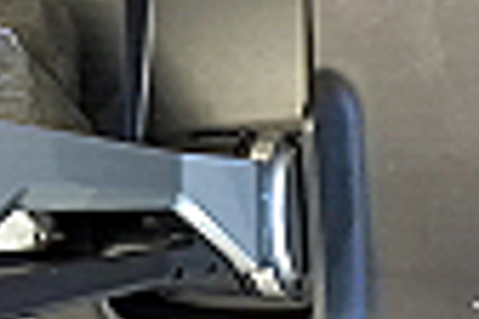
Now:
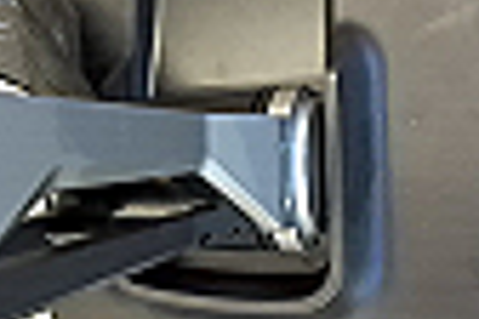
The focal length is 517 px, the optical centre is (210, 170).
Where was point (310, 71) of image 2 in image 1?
[293, 112]
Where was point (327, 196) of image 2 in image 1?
[309, 238]
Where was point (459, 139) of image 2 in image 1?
[434, 183]
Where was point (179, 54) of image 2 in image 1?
[169, 92]
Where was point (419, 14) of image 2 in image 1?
[393, 60]
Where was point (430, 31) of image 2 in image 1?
[404, 77]
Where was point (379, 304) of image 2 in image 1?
out of view
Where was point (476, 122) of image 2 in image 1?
[450, 166]
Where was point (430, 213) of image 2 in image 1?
[409, 255]
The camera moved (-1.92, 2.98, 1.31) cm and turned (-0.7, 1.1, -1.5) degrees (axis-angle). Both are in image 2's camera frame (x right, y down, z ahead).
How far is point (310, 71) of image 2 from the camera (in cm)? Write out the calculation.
Same point in image 1: (293, 112)
Lens distortion: small
Without the rotation = (293, 112) rotated by (0.7, -1.1, 1.5) degrees = (285, 108)
Shift in y = 108 − 71 = 37 px
Pixels from centre = 108 − 170 = -62 px
Depth = (focal length × move down − pixels from centre × move ahead) / shift = (517 × 2.98 − (-62) × 1.31) / 37 = (1540.66 − (-81.22)) / 37 = 1621.88 / 37 = 43.8 cm
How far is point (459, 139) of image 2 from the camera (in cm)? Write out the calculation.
Same point in image 1: (434, 183)
Lens distortion: small
Without the rotation = (434, 183) rotated by (0.7, -1.1, 1.5) degrees = (422, 182)
Shift in y = 182 − 139 = 43 px
Pixels from centre = 182 − 170 = 12 px
Depth = (focal length × move down − pixels from centre × move ahead) / shift = (517 × 2.98 − 12 × 1.31) / 43 = (1540.66 − 15.72) / 43 = 1524.94 / 43 = 35.5 cm
